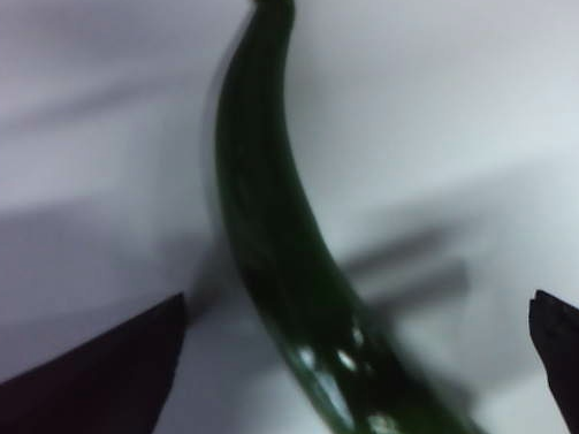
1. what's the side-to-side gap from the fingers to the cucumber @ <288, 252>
0.6in to the left
